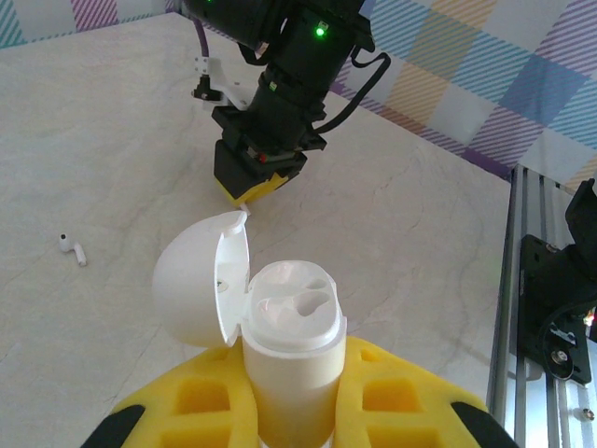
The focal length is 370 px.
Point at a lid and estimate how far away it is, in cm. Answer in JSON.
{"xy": [201, 270], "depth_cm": 6.4}
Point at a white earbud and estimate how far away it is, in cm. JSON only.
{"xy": [65, 243], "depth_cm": 30.7}
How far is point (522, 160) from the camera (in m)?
0.648
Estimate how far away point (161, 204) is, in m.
0.375
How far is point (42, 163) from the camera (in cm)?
37.1
